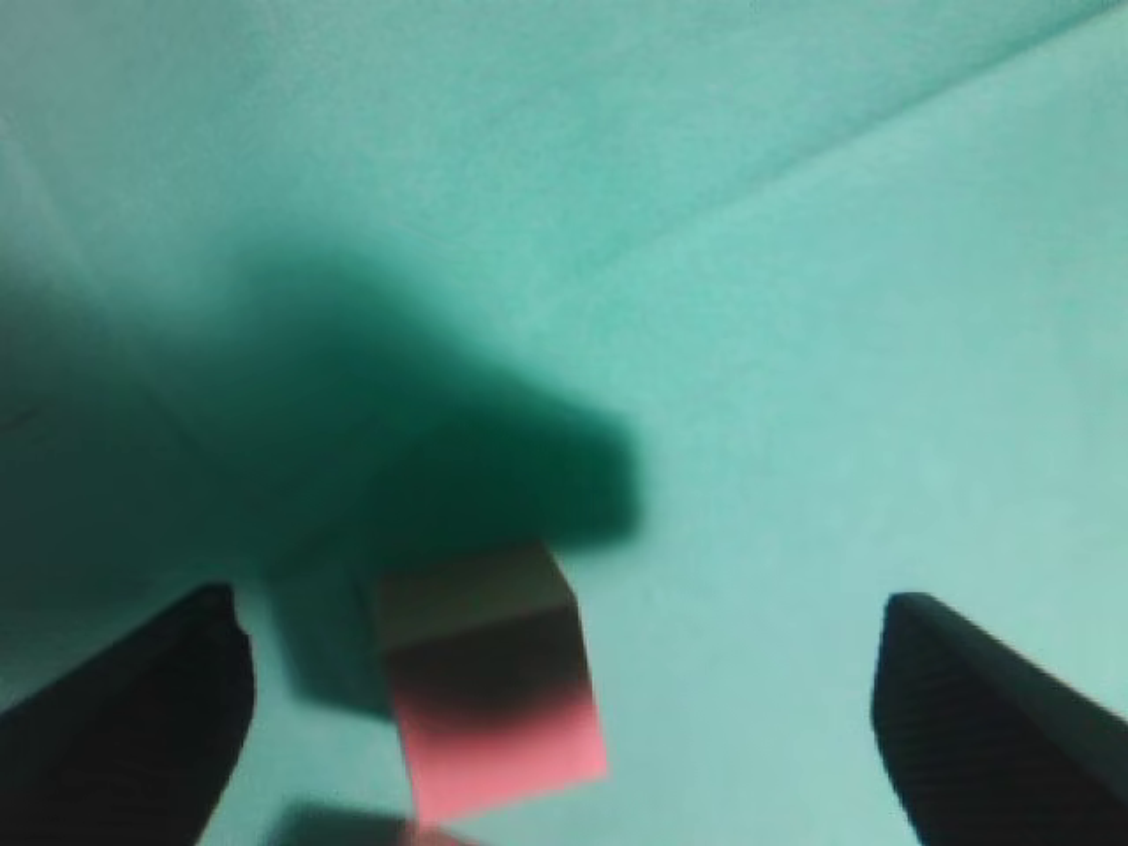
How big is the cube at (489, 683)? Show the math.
True size ≈ 3.8 cm
Endpoints: (463, 561), (515, 798)
Apparent size = √((515 - 463)² + (798 - 561)²) = 243 px
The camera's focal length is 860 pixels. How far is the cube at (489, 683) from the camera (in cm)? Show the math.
Distance from the camera = focal length × true size / apparent size = 860 × 3.8 / 243 = 13.4 cm
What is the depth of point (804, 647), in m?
0.169
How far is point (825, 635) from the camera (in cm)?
16.9
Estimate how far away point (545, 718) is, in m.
0.128
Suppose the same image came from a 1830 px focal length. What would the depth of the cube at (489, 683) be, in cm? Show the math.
Distance from the camera = focal length × true size / apparent size = 1830 × 3.8 / 243 = 28.6 cm
